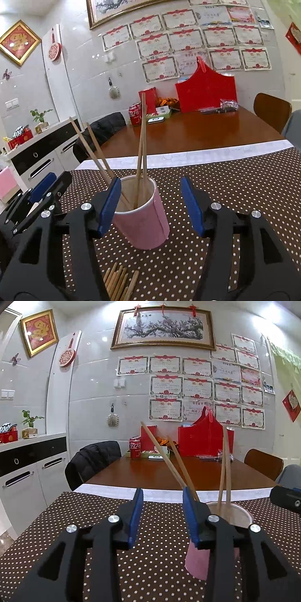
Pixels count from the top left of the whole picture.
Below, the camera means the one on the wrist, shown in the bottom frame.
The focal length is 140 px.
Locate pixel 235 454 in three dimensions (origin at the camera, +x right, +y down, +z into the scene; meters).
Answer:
(0.751, 0.019, 1.110)

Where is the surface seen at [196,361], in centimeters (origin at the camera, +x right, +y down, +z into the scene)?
(37.9, -78.7, 100.9)

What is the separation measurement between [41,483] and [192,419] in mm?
1362

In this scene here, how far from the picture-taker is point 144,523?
290 mm

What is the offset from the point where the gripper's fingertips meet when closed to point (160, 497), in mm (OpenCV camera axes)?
(19, 97, 281)

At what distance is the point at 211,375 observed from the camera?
101.7 cm

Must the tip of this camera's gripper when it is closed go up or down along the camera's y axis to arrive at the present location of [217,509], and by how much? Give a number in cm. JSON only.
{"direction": "down", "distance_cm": 4.5}

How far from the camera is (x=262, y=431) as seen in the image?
1.04 metres

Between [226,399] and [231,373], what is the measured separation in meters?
0.27

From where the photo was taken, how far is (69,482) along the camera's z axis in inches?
24.49

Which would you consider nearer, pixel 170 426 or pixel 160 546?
pixel 160 546

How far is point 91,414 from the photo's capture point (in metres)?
1.21

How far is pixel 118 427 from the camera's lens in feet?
3.94

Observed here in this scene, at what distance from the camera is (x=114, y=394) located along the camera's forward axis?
1152 mm

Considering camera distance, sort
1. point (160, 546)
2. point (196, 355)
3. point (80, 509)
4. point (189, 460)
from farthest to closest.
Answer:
point (196, 355), point (189, 460), point (80, 509), point (160, 546)

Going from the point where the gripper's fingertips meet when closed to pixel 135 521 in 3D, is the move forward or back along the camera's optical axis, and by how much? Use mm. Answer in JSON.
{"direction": "back", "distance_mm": 46}

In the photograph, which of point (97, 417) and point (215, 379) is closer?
point (215, 379)

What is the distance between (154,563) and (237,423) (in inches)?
48.75

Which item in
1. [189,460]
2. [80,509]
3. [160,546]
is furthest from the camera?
[189,460]

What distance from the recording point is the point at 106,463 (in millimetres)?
813

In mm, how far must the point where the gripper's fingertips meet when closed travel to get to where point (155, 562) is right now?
154

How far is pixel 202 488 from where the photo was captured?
1.531ft

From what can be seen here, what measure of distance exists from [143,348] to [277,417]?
1.48 meters

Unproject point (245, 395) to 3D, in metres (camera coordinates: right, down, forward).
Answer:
(0.839, -0.519, 1.003)

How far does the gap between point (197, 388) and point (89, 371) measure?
1024 mm

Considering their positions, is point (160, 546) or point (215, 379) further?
point (215, 379)

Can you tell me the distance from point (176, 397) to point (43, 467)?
1.24 meters
